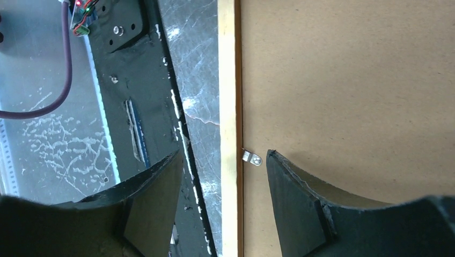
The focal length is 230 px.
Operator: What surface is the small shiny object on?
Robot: A plain brown surface
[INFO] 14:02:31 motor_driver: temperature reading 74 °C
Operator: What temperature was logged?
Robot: 74 °C
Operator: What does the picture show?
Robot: A gripper's two dark fingers are positioned around a small silvery-white object at the edge of a brown surface, with some hardware and a cable off to the left.
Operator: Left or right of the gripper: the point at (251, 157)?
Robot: right
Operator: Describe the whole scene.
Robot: Two dark gripper fingers reach in from the bottom of the view, with a small silvery-white object between them beside a pale strip. A plain brown surface fills the right side. On the left are a black panel with screws, a purple cable, some thin coloured wires and a grey surface with white marks.
